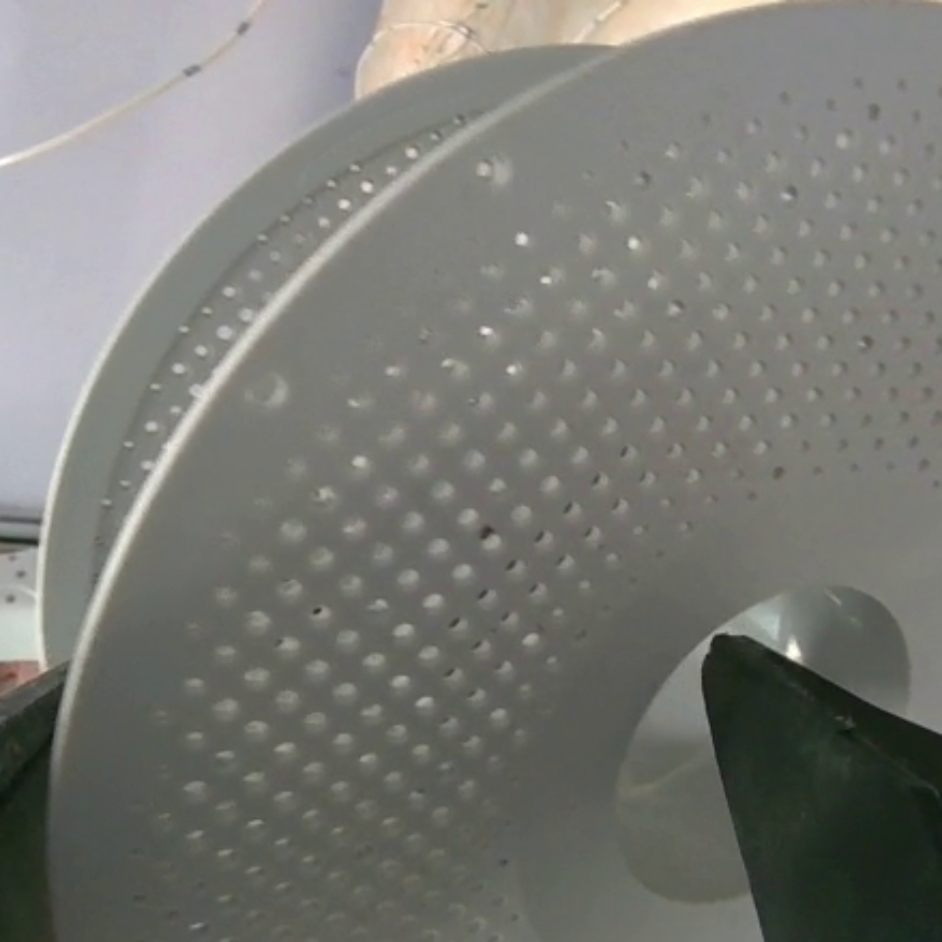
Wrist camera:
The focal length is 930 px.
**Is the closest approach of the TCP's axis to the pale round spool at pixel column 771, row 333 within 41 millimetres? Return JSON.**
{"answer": false}

